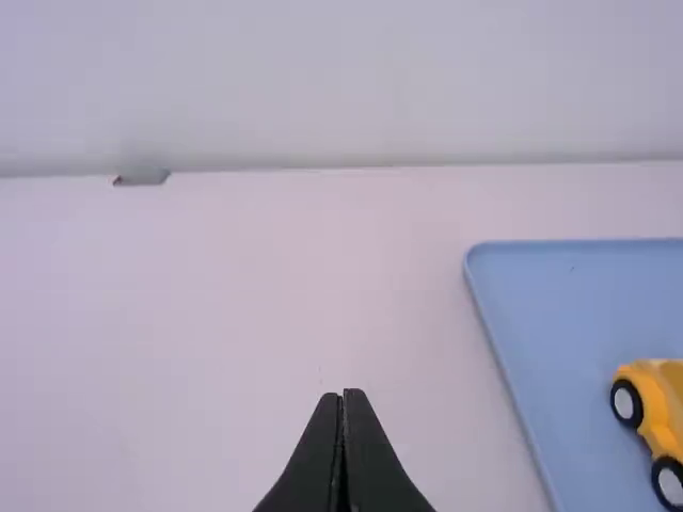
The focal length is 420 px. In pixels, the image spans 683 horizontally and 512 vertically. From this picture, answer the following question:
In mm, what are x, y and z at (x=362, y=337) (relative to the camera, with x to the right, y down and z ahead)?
(15, 60, 326)

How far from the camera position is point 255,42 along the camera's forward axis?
47.4 centimetres

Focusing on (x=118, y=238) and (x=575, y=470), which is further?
(x=118, y=238)

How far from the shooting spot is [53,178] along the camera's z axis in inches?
21.16

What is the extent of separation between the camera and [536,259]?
1.291 feet

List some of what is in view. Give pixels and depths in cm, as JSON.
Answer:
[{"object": "yellow car", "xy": [652, 400], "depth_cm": 23.5}]

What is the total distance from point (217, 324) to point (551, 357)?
257mm

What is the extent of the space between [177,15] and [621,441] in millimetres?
557

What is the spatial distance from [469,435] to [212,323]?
20.8cm

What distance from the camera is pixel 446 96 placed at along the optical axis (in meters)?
0.514

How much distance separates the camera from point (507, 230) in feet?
1.432

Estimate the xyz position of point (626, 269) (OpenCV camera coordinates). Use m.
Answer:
(0.261, 0.008, 0.381)

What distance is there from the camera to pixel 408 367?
0.303 meters

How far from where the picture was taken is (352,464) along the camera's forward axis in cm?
6.5

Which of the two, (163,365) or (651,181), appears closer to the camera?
(163,365)

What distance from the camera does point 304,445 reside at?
6.8cm

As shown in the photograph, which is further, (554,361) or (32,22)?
(32,22)

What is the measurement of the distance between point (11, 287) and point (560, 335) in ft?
1.546
